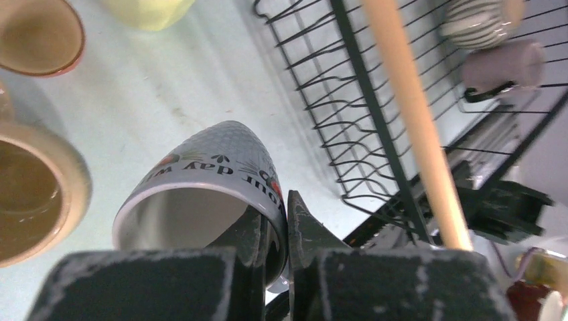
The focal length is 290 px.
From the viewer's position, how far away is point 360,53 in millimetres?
217

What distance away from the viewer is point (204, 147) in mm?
122

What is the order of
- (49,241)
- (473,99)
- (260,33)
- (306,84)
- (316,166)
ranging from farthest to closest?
(473,99), (316,166), (306,84), (260,33), (49,241)

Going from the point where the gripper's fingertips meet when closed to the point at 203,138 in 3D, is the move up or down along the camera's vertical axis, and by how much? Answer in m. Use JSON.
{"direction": "up", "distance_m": 0.029}

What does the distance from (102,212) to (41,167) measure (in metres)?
0.06

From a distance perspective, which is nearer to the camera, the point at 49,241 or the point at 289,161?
the point at 49,241

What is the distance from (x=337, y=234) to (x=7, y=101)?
38.7cm

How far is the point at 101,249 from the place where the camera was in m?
0.29

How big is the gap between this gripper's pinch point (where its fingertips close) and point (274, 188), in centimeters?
2.7

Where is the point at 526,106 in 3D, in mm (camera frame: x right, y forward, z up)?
(526, 621, 120)

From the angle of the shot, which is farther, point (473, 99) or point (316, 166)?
point (473, 99)

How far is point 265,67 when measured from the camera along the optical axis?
1.130ft

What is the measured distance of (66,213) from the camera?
7.43 inches

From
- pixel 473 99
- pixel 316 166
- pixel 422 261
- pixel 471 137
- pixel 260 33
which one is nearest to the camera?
pixel 422 261

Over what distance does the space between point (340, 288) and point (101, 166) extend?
0.989 ft

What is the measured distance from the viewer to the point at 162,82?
291 mm

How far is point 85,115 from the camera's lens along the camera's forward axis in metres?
0.26

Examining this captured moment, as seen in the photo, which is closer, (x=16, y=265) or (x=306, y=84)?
(x=16, y=265)

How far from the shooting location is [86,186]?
213 millimetres

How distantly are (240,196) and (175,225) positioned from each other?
63mm

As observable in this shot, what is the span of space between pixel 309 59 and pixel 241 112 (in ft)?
0.35

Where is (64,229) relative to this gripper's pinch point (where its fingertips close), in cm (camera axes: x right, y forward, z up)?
(-14.7, 4.3, -2.8)

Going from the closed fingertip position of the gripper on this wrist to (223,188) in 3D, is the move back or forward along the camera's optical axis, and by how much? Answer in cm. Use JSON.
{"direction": "back", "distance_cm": 5.0}

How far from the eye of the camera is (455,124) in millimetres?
546

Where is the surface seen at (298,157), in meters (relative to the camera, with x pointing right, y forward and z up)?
(0.017, 0.380, 0.006)

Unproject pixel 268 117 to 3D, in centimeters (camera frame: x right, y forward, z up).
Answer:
(-2.0, 35.3, 5.4)

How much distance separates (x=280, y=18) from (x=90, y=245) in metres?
0.32
